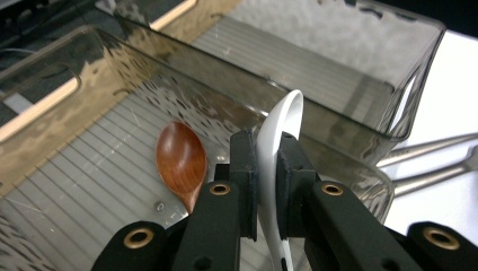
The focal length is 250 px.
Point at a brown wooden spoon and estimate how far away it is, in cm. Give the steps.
Location: (182, 162)
Edge pixels: (164, 181), (204, 148)
Apparent span = sqrt((204 - 164)^2 + (181 - 148)^2) = 52 px
Real span ≈ 4.2 cm
Depth = focal length * real span / apparent span = 250 * 4.2 / 52 = 20.2 cm
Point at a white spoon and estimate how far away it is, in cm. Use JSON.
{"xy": [276, 136], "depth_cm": 9.3}
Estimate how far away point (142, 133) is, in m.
0.237
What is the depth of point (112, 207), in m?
0.198
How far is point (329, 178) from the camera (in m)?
0.167
